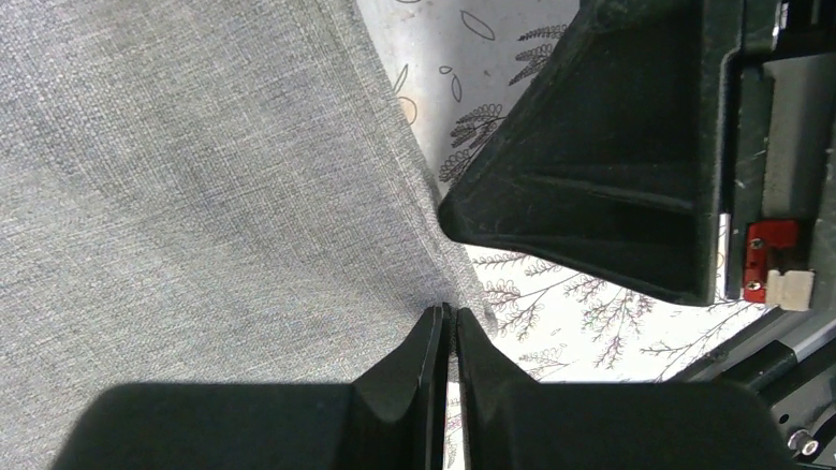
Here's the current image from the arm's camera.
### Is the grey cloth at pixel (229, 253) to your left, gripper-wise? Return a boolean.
true

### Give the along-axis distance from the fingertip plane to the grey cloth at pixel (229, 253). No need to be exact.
1 centimeter

